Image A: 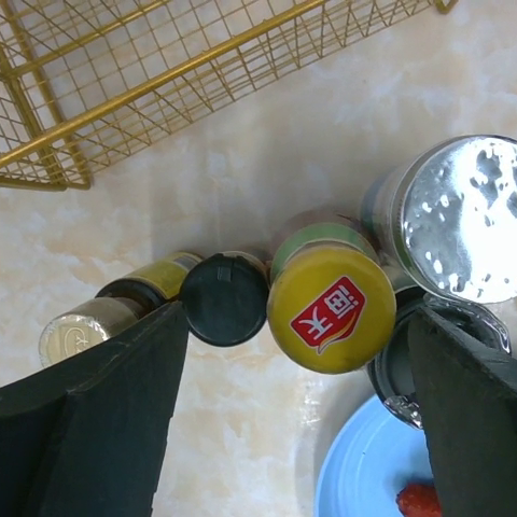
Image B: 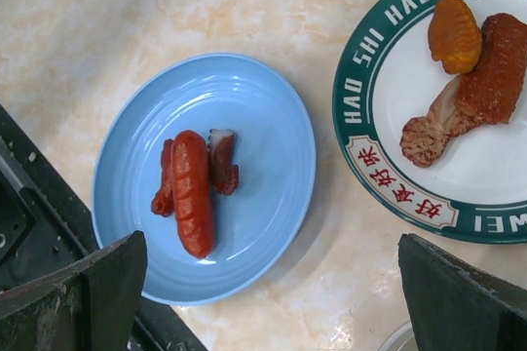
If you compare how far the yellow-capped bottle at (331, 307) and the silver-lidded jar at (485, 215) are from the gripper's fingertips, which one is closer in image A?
yellow-capped bottle
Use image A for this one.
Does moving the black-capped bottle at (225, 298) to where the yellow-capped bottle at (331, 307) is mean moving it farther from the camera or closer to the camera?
closer
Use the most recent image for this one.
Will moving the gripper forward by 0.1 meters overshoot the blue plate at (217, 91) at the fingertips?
no
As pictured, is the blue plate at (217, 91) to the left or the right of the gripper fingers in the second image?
left
